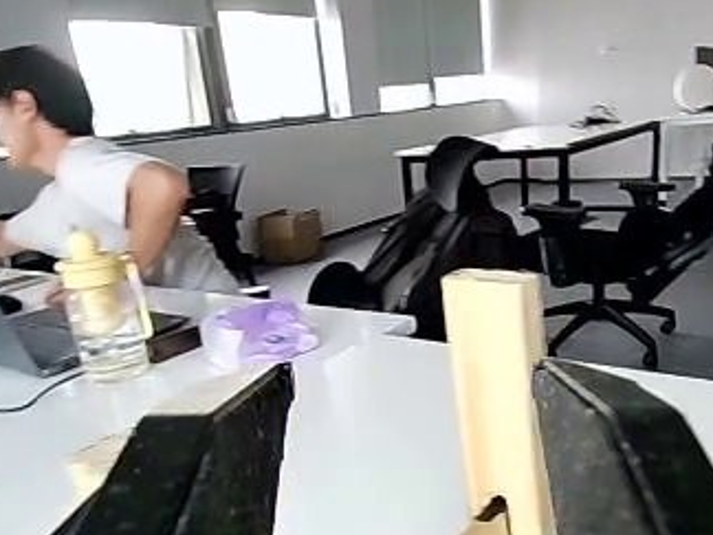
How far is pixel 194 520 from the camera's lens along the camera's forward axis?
0.207 ft

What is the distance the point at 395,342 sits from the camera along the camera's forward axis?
0.869 m

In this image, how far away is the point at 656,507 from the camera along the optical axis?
0.195 ft

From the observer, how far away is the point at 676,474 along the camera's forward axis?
2.45 inches

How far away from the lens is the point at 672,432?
0.067 m

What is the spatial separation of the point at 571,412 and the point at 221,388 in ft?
0.146

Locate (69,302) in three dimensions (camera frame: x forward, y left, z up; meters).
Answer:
(0.799, 0.336, -0.043)

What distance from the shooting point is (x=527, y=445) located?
9.42 inches

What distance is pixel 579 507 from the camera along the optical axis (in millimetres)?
76

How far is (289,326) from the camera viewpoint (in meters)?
0.841

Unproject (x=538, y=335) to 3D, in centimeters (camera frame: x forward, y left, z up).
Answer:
(23.7, -6.6, -2.5)

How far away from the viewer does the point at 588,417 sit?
7.4 centimetres

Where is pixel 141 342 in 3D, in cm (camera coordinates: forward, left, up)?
(83.9, 26.7, -9.5)

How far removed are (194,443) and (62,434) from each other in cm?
73.3

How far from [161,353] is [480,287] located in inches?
28.37
